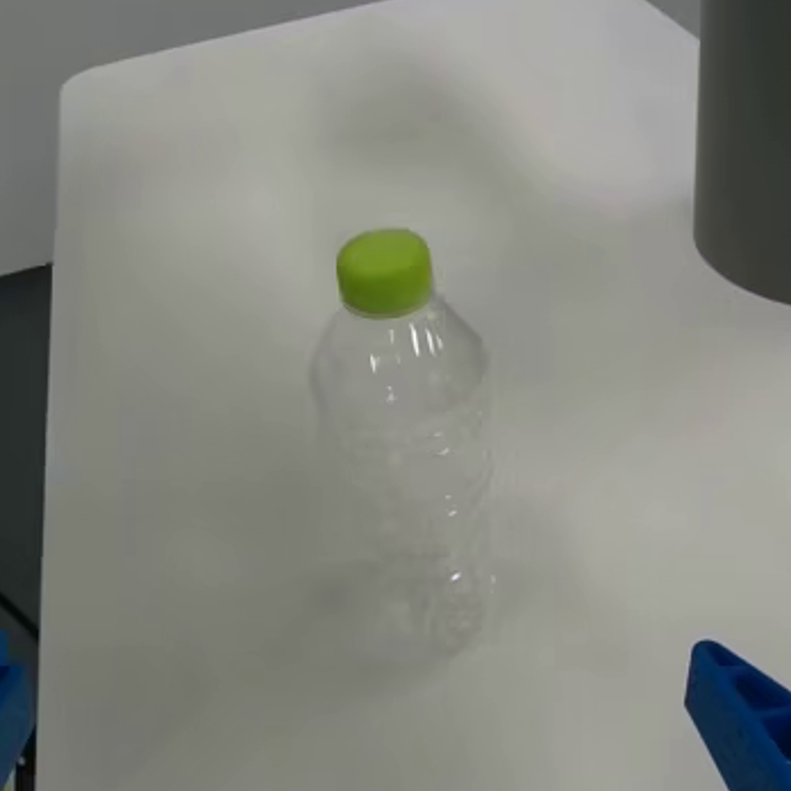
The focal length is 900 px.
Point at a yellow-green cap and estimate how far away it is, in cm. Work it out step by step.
Location: (378, 271)
Endpoints: (337, 273), (430, 273)
Span in the image = 430 − 337 = 93 px
Actual span ≈ 3.0 cm
Depth = focal length × actual span / span in the image = 900 × 3.0 / 93 = 29.0 cm
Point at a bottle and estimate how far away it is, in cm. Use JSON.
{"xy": [405, 408], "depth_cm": 30.1}
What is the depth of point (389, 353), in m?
0.29
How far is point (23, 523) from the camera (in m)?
1.52
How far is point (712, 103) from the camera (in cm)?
51.5
